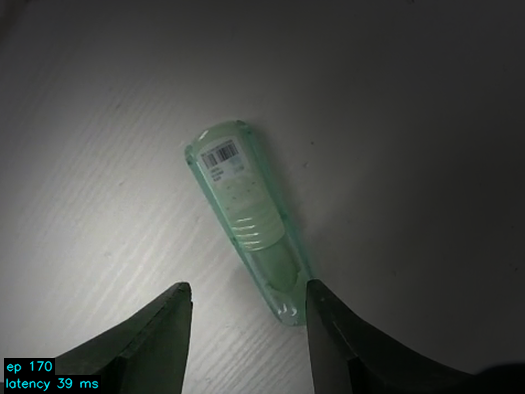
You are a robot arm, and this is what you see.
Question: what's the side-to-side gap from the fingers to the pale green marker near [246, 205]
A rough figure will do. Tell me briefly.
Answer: Roughly 1 mm to the left for the pale green marker near [246, 205].

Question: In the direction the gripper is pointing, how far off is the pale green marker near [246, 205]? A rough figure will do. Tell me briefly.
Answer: That'd be 31 mm.

